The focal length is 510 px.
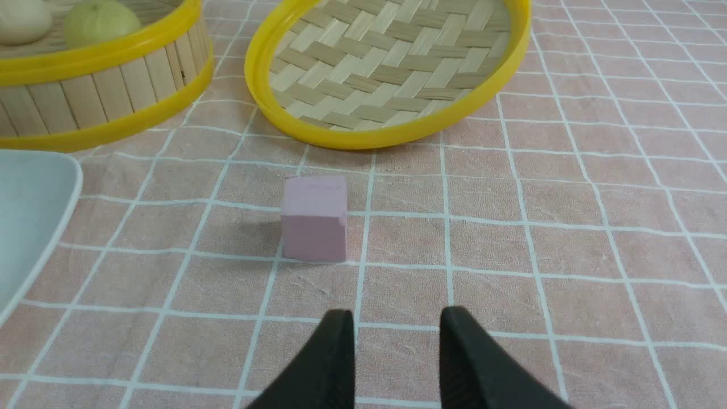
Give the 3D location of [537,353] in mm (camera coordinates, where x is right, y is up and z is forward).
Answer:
(78, -67, 246)

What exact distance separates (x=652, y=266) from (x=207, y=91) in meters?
0.34

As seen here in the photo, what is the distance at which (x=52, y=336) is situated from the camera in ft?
0.82

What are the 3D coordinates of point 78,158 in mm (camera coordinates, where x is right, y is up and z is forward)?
(-199, 37, 348)

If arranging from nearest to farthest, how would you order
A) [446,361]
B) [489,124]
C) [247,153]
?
[446,361] < [247,153] < [489,124]

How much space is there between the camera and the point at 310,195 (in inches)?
10.84

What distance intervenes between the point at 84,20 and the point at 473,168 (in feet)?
0.97

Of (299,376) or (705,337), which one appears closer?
(299,376)

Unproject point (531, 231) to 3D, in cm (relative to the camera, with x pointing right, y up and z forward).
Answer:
(9.3, -1.0, 30.6)

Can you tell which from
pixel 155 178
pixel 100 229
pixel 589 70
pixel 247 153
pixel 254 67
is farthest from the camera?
pixel 589 70

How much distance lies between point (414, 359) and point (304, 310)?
2.41 inches

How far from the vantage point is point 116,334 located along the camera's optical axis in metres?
0.25

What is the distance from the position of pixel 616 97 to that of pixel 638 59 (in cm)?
8.2

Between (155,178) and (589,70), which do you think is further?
(589,70)

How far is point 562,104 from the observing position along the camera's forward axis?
41.4cm

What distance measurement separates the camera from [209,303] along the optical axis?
26.5 cm

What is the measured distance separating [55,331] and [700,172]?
39.6 centimetres

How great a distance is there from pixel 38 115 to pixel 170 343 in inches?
7.69

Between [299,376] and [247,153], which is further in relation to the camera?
[247,153]

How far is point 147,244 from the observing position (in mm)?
294

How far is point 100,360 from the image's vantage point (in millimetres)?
240

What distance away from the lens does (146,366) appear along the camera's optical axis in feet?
0.78

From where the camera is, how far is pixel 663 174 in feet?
1.14
